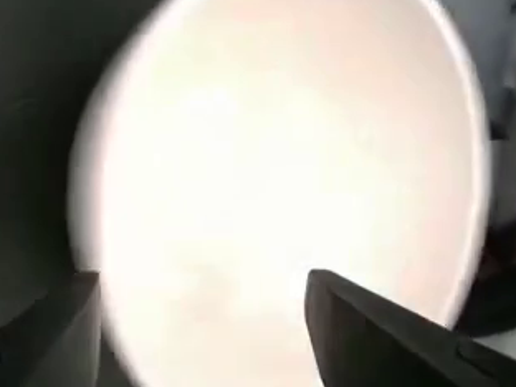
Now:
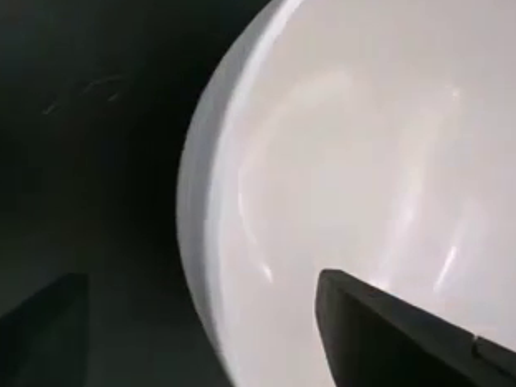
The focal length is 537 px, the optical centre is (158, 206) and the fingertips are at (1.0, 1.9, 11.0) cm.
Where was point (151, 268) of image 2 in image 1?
[46, 276]
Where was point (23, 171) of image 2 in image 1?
out of view
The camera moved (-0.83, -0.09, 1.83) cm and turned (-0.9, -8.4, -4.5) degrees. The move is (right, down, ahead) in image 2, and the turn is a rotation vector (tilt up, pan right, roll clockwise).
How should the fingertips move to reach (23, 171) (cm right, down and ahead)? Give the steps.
In image 1: out of view, so can't triangulate
Depth ~ 17.6 cm
Right of the camera = (x - centre x) * depth / focal length = (23 - 158) * 17.6 / 537 = -4.4 cm
Down from the camera = (y - centre y) * depth / focal length = (171 - 206) * 17.6 / 537 = -1.1 cm
Offset = (right, down, depth) - fingertips = (-4.4, -1.1, 17.6) - (1.0, 1.9, 11.0) = (-5.4, -3.0, 6.6) cm
Between the fingers? no
